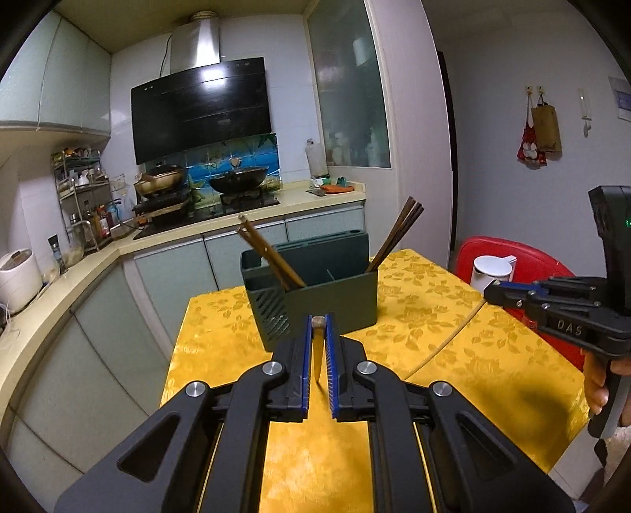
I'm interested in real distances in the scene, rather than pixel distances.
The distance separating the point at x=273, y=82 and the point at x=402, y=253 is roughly 53.7 in.
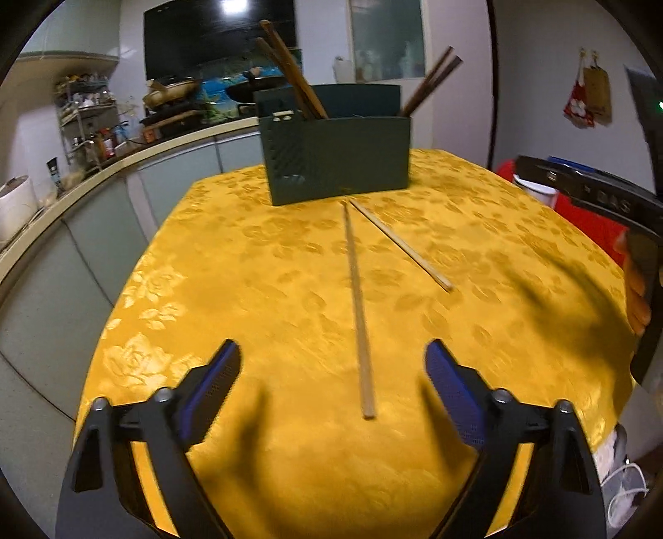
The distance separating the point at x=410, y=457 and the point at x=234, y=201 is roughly 15.7 in.
